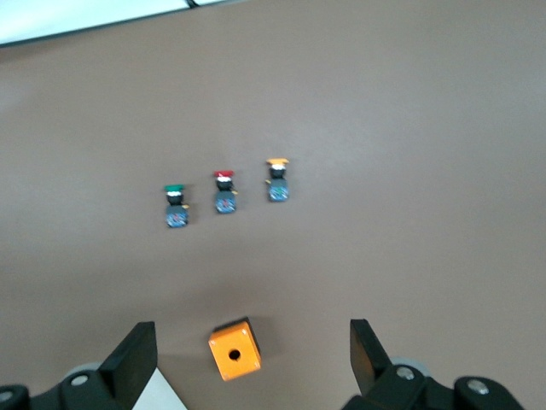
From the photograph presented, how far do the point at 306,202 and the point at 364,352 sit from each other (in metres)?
0.522

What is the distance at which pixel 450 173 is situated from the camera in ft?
2.116

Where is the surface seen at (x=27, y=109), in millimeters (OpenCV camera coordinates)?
(-468, -183, 619)

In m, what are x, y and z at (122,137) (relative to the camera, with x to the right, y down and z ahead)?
(-0.291, -0.132, 0.626)

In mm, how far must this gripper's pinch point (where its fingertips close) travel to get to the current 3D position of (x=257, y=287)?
494

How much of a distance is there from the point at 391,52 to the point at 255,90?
0.270 metres

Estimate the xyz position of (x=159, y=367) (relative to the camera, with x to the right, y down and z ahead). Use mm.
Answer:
(-228, 319, 649)

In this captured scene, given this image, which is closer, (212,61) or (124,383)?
(124,383)

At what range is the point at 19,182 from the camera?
2.047ft

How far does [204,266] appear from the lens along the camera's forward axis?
0.642m

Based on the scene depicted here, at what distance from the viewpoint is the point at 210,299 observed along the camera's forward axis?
2.118 ft

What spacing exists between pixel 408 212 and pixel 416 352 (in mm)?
285

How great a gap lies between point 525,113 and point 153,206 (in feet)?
2.447

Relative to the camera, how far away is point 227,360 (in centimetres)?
58.9

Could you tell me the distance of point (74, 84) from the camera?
0.619m

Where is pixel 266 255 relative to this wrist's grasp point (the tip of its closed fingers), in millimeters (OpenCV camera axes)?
(-6, 36, 481)

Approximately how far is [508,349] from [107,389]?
806 mm

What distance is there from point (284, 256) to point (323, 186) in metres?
0.156

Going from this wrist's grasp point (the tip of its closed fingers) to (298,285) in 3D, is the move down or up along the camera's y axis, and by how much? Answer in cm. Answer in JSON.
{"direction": "down", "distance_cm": 9.6}

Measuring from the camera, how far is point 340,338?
2.156 ft

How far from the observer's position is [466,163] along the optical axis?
2.115 feet

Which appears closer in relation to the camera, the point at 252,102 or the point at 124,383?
the point at 124,383

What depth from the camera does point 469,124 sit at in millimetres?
640

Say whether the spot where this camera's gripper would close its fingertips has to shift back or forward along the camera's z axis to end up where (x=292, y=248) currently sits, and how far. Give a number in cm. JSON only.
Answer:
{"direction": "forward", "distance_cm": 48.2}

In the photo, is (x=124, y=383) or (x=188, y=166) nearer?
(x=124, y=383)
